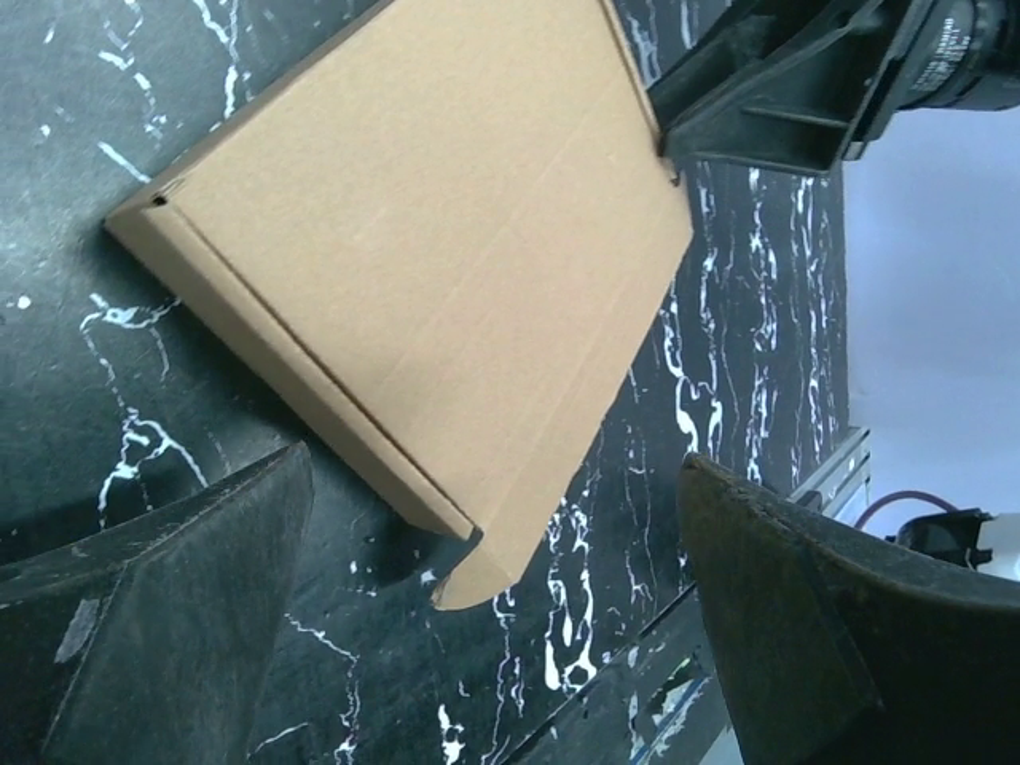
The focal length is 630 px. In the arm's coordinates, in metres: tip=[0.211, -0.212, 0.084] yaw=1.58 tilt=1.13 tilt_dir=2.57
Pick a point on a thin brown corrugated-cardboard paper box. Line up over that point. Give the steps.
Thin brown corrugated-cardboard paper box: pixel (434, 235)
Where the gripper would land: (386, 452)
Offset right in the image: about 0.016 m
Offset up in the image: about 0.063 m
Image right, in the arm's axes = (cos(yaw), sin(yaw)) = (cos(1.58), sin(1.58)) = (-0.009, 1.000)
Image up, in the arm's axes = (-sin(yaw), cos(yaw)) = (-1.000, -0.009)
Move = offset right * image right + offset up * image up = 0.016 * (-0.009, 1.000) + 0.063 * (-1.000, -0.009) = (-0.063, 0.015) m
New position = tip + move = (0.211, -0.212) + (-0.063, 0.015) = (0.148, -0.197) m
Distance to move = sqrt((-0.063)^2 + 0.015^2) = 0.065 m
Lined up before moving (within 0.02 m)? 0.065 >= 0.02, so no
